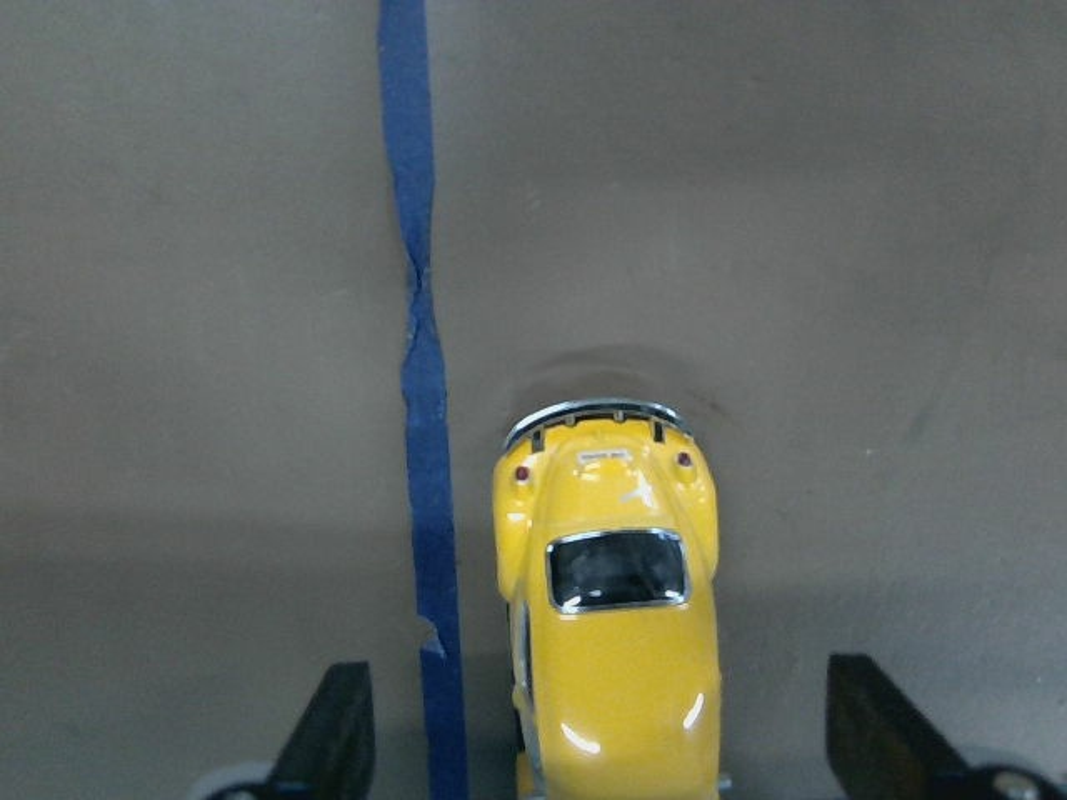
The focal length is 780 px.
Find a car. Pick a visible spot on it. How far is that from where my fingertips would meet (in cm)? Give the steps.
Where the fingertips would meet: at (593, 679), depth ≈ 16.0 cm
Car: at (606, 517), depth ≈ 14.8 cm
Forward = object depth - fingertip depth = 14.8 - 16.0 = -1.2 cm
Right of the fingertips ≈ 0.1 cm
Down from the fingertips ≈ -3.5 cm
Straight-line distance = √(forward² + right² + down²) = √((-1.2)² + 0.1² + (-3.5)²) = 3.7 cm
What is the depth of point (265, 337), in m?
0.170
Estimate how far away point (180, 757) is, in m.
0.194
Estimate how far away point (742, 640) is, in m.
0.191
